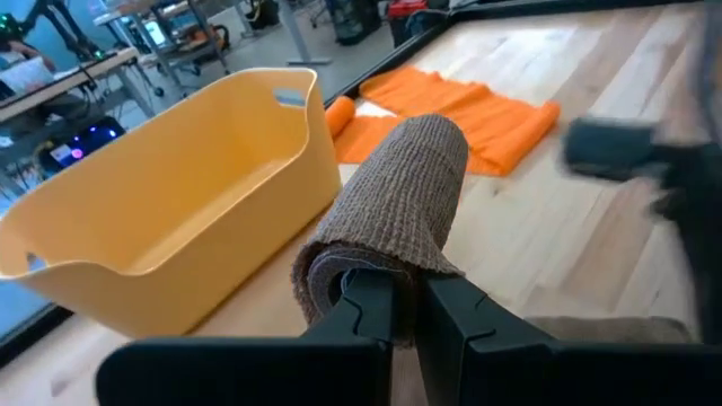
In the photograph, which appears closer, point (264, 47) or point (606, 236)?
point (606, 236)

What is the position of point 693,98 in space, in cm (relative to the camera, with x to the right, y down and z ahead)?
(30.0, -9.7, 32.8)

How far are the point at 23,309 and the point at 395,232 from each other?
0.488 m

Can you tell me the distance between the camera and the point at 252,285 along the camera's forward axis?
327 mm

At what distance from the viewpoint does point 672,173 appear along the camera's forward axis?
0.148 metres

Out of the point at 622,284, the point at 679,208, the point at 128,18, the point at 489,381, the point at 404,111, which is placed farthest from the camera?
the point at 128,18

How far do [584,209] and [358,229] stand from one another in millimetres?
248

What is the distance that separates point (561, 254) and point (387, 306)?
226 mm

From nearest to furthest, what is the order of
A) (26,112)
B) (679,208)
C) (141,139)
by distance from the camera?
(679,208) < (141,139) < (26,112)

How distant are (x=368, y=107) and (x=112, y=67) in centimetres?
288.2

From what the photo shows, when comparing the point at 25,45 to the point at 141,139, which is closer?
the point at 141,139

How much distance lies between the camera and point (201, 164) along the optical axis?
43.2 cm

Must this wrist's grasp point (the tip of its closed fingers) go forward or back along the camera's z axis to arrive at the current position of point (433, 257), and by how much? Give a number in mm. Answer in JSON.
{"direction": "back", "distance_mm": 18}

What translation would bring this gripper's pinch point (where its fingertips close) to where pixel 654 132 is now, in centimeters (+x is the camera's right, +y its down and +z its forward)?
(10.7, -4.8, 3.5)

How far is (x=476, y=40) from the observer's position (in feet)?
1.973

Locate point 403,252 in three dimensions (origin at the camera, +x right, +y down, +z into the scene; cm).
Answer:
(1.0, 1.1, 8.9)

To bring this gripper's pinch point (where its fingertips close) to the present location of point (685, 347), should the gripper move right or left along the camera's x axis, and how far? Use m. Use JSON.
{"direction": "right", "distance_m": 0.021}

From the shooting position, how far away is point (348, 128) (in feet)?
1.632

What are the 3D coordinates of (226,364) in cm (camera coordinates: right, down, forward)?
(-1.3, 1.5, 3.5)

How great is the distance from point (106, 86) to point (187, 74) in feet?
6.776

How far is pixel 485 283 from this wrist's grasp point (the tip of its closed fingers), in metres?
0.167

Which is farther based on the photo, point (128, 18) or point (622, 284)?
point (128, 18)

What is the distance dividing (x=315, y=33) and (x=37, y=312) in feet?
15.172

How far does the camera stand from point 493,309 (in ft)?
0.226

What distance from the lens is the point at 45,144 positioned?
255.7cm

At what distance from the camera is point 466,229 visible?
297 millimetres

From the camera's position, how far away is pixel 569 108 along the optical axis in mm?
376
